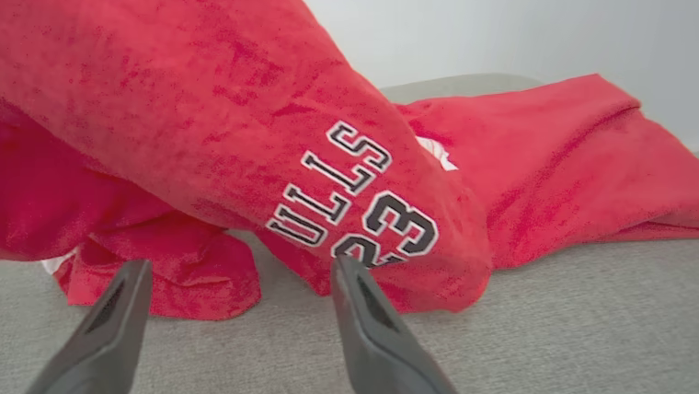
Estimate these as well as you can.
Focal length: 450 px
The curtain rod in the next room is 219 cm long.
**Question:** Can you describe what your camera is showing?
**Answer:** A red garment with dark lettering and numbers outlined in white is draped over a grey textured surface, with a pale wall behind and two gripper fingers in the foreground.

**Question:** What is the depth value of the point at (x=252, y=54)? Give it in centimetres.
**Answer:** 13.9 centimeters

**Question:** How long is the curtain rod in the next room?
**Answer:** 219 cm

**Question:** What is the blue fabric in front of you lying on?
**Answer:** The fabric is red, on a grey surface.

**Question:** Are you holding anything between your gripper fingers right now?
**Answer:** No, nothing appears to be gripped.

